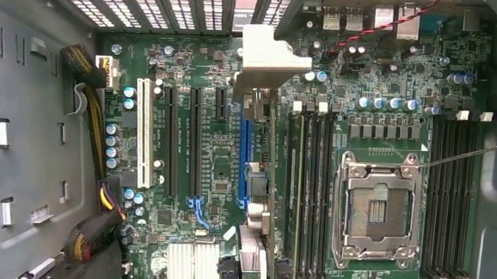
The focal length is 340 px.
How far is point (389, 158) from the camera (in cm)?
28.8
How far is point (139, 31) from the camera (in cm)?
26.7
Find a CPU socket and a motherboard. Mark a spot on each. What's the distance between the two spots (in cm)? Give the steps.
CPU socket: at (376, 196), depth ≈ 28.8 cm
Motherboard: at (385, 106), depth ≈ 28.3 cm
Gap across the image ≈ 7.6 cm
Depth gap = 28.8 - 28.3 = 0.5 cm
Straight-line distance = √(gap across the image² + depth gap²) = √(7.6² + 0.5²) = 7.6 cm
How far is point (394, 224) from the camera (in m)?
0.29
